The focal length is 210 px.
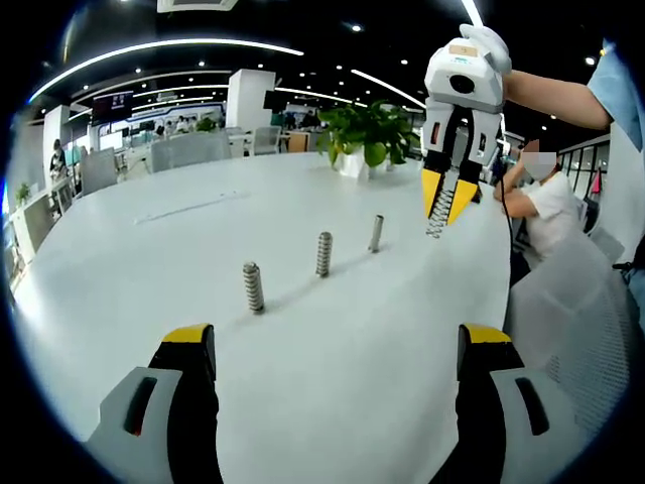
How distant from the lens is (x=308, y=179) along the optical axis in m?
0.66

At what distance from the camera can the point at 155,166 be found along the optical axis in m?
0.72

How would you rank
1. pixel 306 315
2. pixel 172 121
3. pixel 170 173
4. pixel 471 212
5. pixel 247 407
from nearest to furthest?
1. pixel 247 407
2. pixel 306 315
3. pixel 471 212
4. pixel 170 173
5. pixel 172 121

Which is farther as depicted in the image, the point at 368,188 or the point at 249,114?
the point at 249,114

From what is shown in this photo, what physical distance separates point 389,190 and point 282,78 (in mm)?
5999

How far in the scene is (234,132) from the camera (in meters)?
3.03

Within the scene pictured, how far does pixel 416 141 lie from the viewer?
643 millimetres

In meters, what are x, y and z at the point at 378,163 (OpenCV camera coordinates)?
(0.152, -0.231, 0.651)

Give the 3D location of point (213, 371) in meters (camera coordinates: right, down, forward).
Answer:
(-0.051, 0.059, 0.068)

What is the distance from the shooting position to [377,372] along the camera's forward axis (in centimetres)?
15.1

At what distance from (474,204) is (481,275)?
54.3 centimetres

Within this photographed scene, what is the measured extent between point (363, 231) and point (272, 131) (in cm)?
307.2

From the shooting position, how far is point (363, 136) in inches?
24.14

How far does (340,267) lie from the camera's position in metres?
0.28

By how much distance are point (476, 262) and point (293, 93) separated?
6499 millimetres

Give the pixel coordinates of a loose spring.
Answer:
(438, 214)

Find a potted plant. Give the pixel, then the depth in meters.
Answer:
(368, 132), 0.609 meters

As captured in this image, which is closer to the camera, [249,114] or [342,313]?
[342,313]

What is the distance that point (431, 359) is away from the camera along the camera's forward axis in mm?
161
